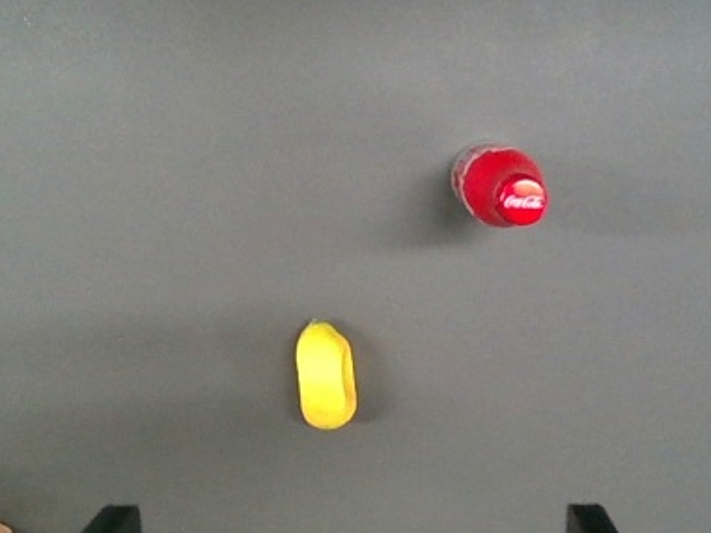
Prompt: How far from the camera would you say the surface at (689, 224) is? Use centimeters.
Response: 58.0 cm

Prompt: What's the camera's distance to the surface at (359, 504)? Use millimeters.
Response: 638 mm

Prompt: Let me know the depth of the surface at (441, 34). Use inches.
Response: 21.9 in

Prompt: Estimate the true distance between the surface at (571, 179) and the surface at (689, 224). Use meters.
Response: 0.103 m

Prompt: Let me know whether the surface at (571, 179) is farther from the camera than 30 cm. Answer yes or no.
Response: Yes

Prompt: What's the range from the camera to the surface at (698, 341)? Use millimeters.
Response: 603 mm

